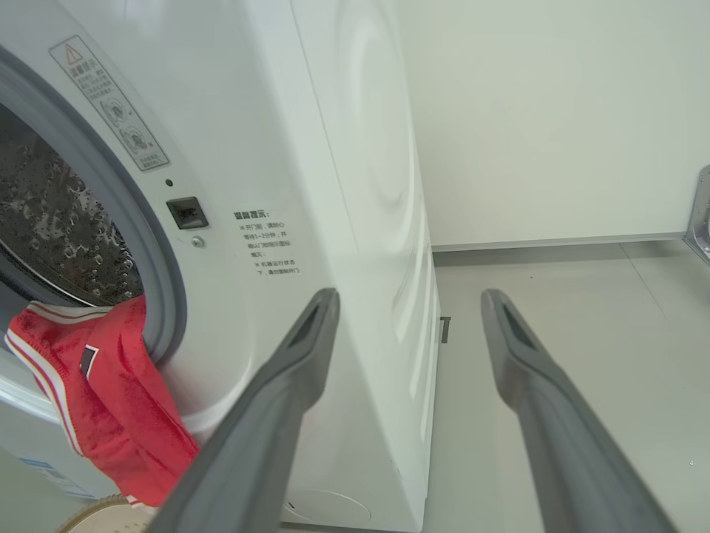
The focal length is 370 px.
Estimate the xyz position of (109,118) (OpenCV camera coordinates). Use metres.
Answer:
(-0.153, -0.091, 0.244)

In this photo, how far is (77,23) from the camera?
21.7 centimetres

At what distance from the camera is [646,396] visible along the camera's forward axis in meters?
0.548

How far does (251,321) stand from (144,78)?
163 mm

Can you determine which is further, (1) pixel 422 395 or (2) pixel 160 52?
(1) pixel 422 395

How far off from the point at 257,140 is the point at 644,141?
851 mm

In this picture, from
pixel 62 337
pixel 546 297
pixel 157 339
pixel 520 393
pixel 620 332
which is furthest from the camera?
pixel 546 297

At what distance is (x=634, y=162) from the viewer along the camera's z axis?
736 millimetres

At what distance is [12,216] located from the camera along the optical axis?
0.477m

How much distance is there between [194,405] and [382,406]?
0.689 ft

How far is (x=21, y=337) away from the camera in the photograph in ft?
1.296

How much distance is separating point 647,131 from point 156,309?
36.10 inches

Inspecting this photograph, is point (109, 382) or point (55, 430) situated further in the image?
point (55, 430)

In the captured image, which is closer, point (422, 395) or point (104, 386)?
point (104, 386)

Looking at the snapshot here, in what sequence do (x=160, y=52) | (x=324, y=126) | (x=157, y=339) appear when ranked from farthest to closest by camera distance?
(x=157, y=339)
(x=324, y=126)
(x=160, y=52)

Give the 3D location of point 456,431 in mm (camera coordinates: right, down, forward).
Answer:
(169, 281, 587)

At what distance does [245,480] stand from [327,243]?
18.8 centimetres

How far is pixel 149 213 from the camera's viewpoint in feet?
0.912

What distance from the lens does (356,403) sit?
312 mm

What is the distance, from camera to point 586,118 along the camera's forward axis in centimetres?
72.4

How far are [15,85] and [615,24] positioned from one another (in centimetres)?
86.4

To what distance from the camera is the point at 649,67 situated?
655mm

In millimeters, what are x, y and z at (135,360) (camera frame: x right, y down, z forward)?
(-202, 87, 346)
